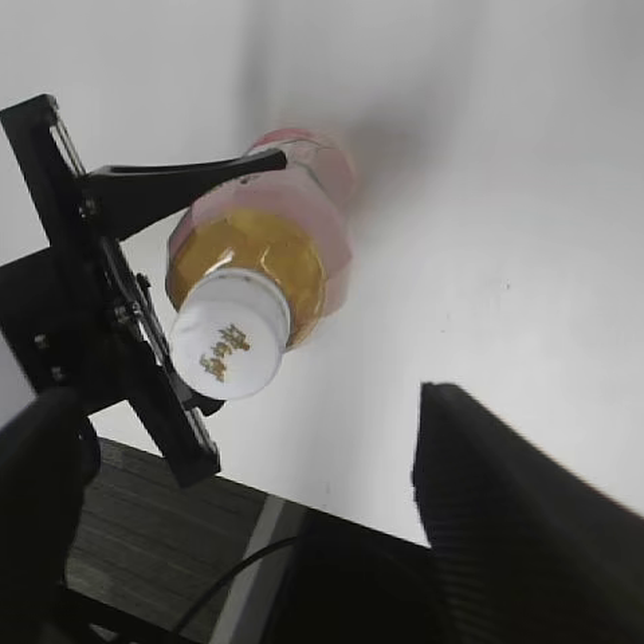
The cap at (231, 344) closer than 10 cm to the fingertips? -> yes
